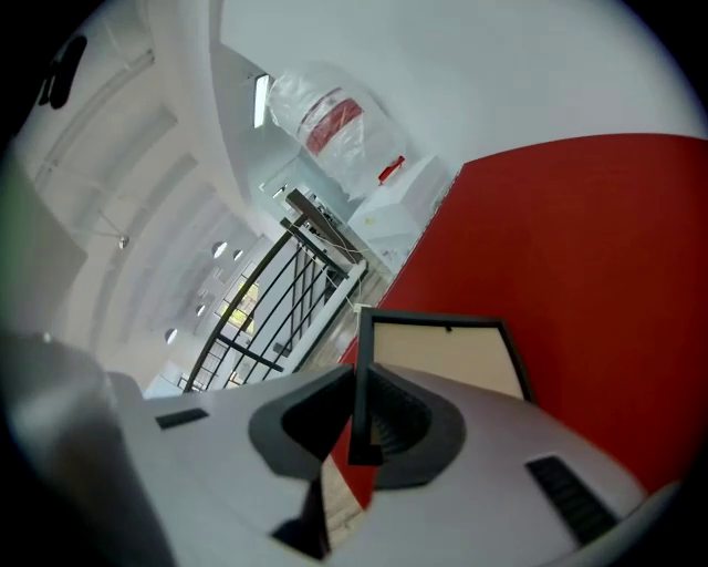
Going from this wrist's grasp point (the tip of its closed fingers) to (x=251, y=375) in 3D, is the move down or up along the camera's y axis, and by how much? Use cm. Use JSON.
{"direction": "down", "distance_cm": 126.2}

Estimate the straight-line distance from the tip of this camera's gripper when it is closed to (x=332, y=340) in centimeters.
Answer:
180.7

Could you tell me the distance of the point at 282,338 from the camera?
224.4 centimetres

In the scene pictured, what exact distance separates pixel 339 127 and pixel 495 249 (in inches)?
18.07

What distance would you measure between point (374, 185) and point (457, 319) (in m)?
0.471

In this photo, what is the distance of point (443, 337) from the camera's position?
128mm

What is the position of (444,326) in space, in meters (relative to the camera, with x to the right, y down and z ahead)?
(0.074, 0.038, 0.132)

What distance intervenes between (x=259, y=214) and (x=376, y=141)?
419.0 centimetres

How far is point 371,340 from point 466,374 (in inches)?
3.42

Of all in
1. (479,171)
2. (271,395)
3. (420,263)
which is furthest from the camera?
(479,171)

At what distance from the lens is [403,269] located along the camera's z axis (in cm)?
34.0

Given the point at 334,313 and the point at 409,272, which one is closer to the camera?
the point at 409,272

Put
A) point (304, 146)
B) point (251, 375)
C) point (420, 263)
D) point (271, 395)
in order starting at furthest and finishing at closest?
point (251, 375)
point (304, 146)
point (420, 263)
point (271, 395)

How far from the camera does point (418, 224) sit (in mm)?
414

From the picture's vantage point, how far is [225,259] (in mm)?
4078

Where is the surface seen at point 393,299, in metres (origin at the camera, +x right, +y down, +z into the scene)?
(0.065, 0.032, 0.305)

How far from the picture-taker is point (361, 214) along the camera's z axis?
0.526 m

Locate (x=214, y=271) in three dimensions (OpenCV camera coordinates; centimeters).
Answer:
(-418.6, -30.3, 396.4)

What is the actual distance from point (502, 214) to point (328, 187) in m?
4.864

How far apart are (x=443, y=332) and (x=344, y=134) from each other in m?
0.500

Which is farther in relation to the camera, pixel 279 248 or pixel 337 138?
pixel 279 248

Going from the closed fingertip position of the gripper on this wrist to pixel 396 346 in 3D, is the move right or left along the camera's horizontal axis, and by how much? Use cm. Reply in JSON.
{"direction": "right", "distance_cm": 3.8}

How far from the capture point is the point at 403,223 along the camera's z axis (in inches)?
17.16

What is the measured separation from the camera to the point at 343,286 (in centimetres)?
222.9

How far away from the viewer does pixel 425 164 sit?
424 millimetres

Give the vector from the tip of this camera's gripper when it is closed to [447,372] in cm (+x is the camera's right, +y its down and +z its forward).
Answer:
(7.9, 2.0, 0.9)

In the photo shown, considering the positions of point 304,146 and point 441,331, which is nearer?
point 441,331
